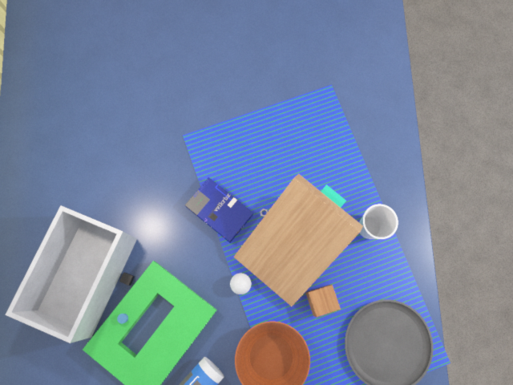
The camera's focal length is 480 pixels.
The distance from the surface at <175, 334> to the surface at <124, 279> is 15.3 centimetres.
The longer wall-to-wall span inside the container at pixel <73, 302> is 20.0 centimetres.
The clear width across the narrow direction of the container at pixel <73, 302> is 11.3 centimetres.
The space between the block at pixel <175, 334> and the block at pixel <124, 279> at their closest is 1.0 centimetres.
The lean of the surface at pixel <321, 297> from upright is 90°.
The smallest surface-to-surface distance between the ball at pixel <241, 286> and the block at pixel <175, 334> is 5.0 centimetres.
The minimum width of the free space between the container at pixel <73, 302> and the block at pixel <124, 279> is 0.9 centimetres.
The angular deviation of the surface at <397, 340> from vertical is 90°.
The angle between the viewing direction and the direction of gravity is 12°.
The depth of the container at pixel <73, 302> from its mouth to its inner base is 11.2 centimetres.
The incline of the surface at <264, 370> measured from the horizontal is 0°.
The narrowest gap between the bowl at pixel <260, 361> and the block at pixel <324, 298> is 4.6 centimetres.
